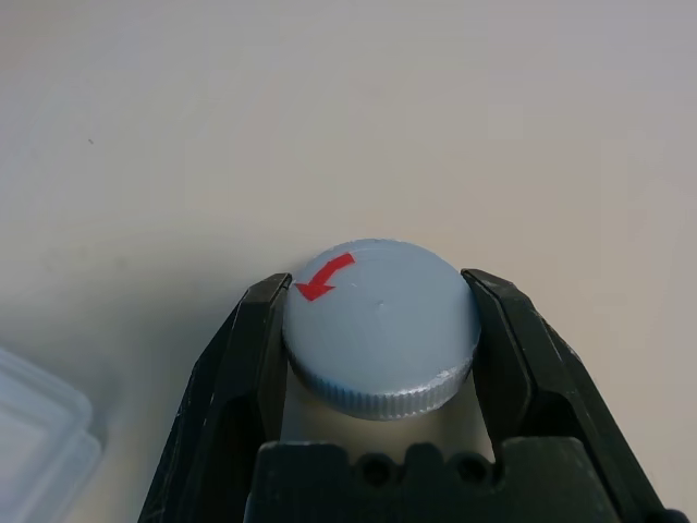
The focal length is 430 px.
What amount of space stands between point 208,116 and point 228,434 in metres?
0.136

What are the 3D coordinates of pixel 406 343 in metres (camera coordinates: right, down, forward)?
(0.015, 0.019, 0.100)

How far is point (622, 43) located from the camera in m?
0.187

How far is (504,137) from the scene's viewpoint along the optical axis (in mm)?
159

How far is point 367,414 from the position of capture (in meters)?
0.097

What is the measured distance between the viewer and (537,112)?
165 millimetres

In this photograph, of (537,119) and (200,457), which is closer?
(200,457)

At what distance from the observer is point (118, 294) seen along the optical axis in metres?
0.127

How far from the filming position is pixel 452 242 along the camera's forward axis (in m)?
0.137

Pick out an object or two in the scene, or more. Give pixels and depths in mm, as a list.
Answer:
- cap [380,325]: 103 mm

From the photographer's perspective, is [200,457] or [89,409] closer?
[200,457]

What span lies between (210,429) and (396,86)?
0.152m

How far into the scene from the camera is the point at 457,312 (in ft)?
0.347

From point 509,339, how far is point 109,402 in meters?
0.099

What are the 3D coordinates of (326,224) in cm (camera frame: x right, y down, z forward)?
(-0.5, -1.2, 13.9)

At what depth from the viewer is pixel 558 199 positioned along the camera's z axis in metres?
0.146

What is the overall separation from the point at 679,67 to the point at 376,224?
0.498 ft
